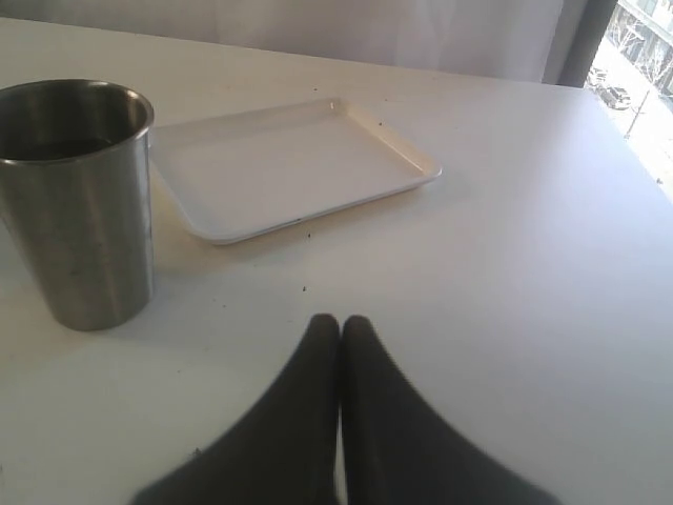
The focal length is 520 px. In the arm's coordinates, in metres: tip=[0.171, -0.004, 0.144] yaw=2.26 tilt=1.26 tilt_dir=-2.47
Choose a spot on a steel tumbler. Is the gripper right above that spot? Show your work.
Steel tumbler: at (79, 201)
Where the gripper would land: below the image
Gap right in the image ≈ -0.117 m
Gap up in the image ≈ 0.126 m
Image right, in the arm's axes = (cos(yaw), sin(yaw)) = (cos(2.26), sin(2.26)) = (-0.636, 0.772)
Image up, in the arm's axes = (-sin(yaw), cos(yaw)) = (-0.772, -0.636)
Move = gap right × image right + gap up × image up = -0.117 × (-0.636, 0.772) + 0.126 × (-0.772, -0.636) = (-0.023, -0.170) m
Target = tip + move = (0.171, -0.004) + (-0.023, -0.170) = (0.148, -0.174) m
Distance to move = √((-0.023)² + (-0.170)²) = 0.172 m
Lined up (within 0.02 m)? 0.172 ≥ 0.02, so no
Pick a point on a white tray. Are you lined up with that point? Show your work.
White tray: at (289, 164)
Where the gripper would land: below the image
Gap right in the image ≈ -0.032 m
Gap up in the image ≈ 0.340 m
Image right, in the arm's axes = (cos(yaw), sin(yaw)) = (cos(2.26), sin(2.26)) = (-0.636, 0.772)
Image up, in the arm's axes = (-sin(yaw), cos(yaw)) = (-0.772, -0.636)
Move = gap right × image right + gap up × image up = -0.032 × (-0.636, 0.772) + 0.340 × (-0.772, -0.636) = (-0.242, -0.241) m
Target = tip + move = (0.171, -0.004) + (-0.242, -0.241) = (-0.071, -0.245) m
Distance to move = √((-0.242)² + (-0.241)²) = 0.342 m
Lined up (within 0.02 m)? 0.342 ≥ 0.02, so no
